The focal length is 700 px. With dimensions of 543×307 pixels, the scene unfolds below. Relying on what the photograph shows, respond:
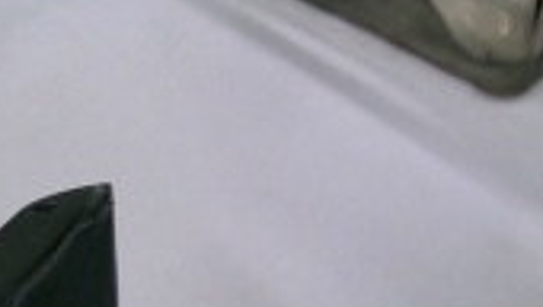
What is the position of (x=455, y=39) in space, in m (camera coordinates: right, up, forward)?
(0.058, 0.036, 0.218)

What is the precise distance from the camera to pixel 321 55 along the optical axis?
0.806 ft

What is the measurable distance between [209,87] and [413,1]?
0.244 ft

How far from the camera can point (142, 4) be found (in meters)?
0.288

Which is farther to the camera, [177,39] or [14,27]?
[14,27]

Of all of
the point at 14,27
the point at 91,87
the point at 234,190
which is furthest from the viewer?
the point at 14,27

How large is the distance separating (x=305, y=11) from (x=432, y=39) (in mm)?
60

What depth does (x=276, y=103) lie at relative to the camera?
231 millimetres

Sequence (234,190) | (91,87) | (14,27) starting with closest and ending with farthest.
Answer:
(234,190)
(91,87)
(14,27)

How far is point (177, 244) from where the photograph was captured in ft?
0.639

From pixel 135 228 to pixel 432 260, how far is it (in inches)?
3.31

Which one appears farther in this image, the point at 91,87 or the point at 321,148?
the point at 91,87

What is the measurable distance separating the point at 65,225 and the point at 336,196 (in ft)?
0.408

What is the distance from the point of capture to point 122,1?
0.956 ft

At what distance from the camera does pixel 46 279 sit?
7.3 cm

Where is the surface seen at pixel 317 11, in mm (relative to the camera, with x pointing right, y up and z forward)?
(18, 54, 266)

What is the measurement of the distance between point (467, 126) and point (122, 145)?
110mm

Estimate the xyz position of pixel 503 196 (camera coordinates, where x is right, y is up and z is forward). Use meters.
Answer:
(0.065, -0.012, 0.190)

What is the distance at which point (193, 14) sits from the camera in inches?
10.92

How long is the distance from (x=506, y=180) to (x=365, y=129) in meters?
0.046

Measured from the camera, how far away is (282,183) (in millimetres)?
205

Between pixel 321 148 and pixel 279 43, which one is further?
pixel 279 43

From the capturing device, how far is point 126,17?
0.282 metres
